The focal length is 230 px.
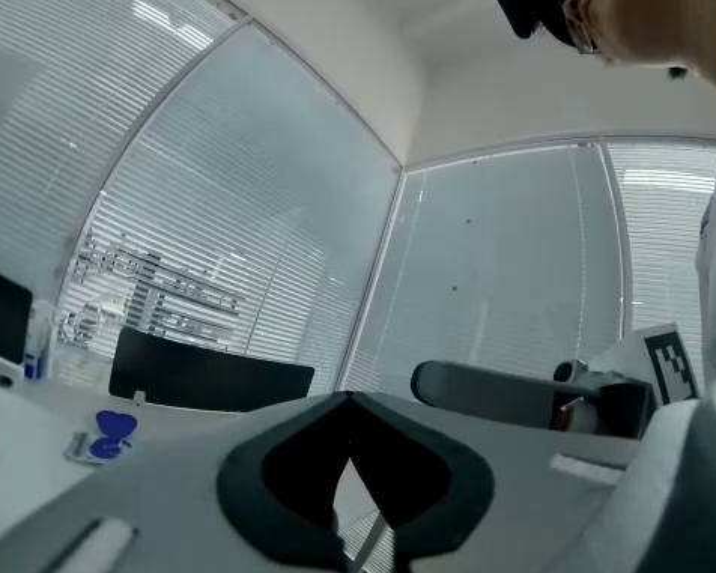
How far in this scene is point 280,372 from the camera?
2.956 feet

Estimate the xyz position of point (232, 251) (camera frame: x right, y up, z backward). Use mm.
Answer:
(-469, 130, -775)

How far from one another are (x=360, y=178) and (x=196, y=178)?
0.855 meters

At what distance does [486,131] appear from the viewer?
1189 millimetres

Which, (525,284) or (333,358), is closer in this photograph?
(525,284)

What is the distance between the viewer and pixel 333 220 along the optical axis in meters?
1.114

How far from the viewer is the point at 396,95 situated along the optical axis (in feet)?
4.605

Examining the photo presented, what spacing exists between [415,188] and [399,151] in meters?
0.354

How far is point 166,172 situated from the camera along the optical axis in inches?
22.19

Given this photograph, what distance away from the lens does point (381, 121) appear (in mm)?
1309

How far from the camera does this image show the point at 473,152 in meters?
1.173

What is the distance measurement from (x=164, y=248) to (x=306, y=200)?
616 mm

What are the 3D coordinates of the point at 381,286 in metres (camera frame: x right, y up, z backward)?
(0.134, 0.000, -1.292)

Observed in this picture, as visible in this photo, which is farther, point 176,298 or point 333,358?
point 333,358

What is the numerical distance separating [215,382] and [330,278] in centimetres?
68.9

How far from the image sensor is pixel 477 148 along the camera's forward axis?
115.9cm

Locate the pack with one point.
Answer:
(103, 436)
